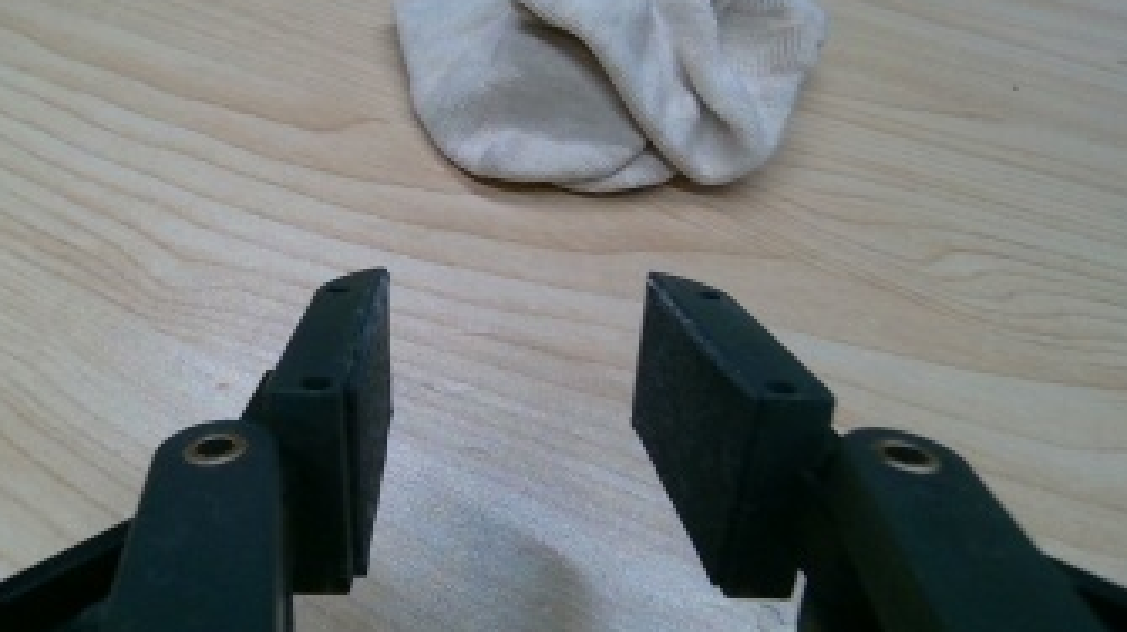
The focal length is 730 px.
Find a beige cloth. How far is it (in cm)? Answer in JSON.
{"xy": [607, 75], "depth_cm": 17.8}
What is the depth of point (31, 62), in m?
0.206
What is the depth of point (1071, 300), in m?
0.172
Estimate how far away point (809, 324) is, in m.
0.162
